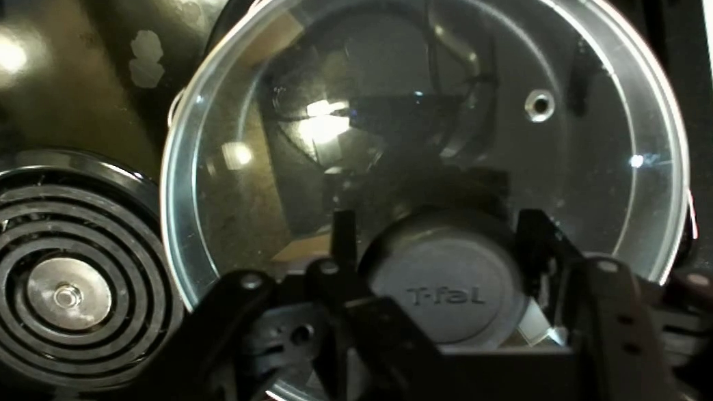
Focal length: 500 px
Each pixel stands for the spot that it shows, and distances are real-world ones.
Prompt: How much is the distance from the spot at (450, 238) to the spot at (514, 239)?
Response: 26 mm

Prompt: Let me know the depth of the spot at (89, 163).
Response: 299 mm

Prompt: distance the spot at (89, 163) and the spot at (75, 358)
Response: 141 mm

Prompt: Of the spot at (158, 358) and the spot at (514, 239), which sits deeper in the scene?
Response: The spot at (514, 239)

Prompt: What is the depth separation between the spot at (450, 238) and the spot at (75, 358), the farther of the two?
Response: 191 mm

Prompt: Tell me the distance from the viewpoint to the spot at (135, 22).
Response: 275 mm

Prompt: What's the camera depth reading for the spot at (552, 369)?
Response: 94 mm

